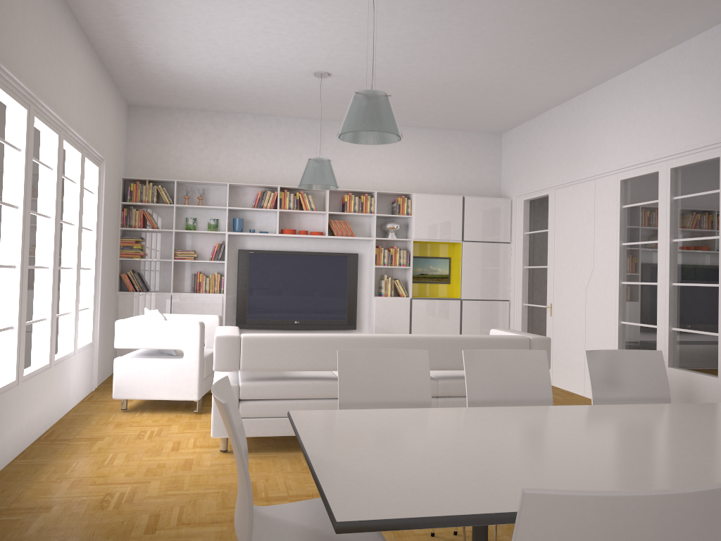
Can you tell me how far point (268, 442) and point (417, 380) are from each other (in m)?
2.09

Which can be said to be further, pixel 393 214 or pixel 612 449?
pixel 393 214

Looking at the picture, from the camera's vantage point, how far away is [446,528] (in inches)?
128

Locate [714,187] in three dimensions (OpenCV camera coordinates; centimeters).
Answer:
(302, -59, 532)

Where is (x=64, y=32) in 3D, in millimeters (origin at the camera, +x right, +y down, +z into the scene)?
(-2429, -1848, 5121)

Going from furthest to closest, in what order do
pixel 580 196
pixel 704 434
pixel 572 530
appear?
pixel 580 196
pixel 704 434
pixel 572 530

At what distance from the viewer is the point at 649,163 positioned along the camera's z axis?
607 cm

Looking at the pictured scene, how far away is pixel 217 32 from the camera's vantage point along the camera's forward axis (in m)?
5.73

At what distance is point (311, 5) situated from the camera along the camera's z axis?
5.11 metres

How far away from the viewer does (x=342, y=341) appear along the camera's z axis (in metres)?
4.62

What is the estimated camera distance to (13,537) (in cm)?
299

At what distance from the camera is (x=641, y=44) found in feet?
18.9

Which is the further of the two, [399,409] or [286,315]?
[286,315]

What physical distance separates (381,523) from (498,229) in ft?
25.7

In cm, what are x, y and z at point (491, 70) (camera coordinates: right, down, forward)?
(139, -197, 660)

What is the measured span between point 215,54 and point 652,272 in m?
4.84

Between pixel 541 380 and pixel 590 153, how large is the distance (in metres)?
4.55

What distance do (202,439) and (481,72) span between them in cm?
459

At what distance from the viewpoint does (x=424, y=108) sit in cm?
811

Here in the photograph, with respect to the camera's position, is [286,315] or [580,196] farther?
[286,315]

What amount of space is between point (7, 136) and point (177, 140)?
4.50m

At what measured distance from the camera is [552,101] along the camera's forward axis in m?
7.65

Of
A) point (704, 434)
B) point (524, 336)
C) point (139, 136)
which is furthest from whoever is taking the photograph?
point (139, 136)
